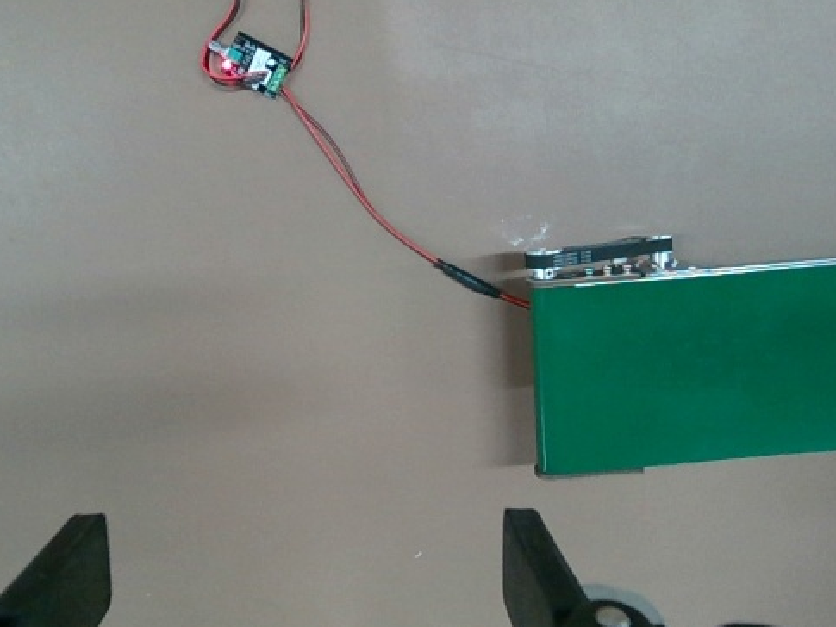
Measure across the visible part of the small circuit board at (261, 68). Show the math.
True size ≈ 5.1 cm
Edge pixels: (225, 50), (283, 79)
Apparent size = sqrt((283 - 225)^2 + (79 - 50)^2) = 65 px
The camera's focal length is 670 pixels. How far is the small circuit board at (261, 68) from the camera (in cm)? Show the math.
Depth = focal length * true size / apparent size = 670 * 5.1 / 65 = 52.6 cm
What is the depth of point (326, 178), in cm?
55.0
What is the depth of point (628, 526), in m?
0.599
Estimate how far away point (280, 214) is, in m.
0.555
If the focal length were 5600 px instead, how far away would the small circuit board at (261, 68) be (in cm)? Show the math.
Depth = focal length * true size / apparent size = 5600 * 5.1 / 65 = 439.4 cm
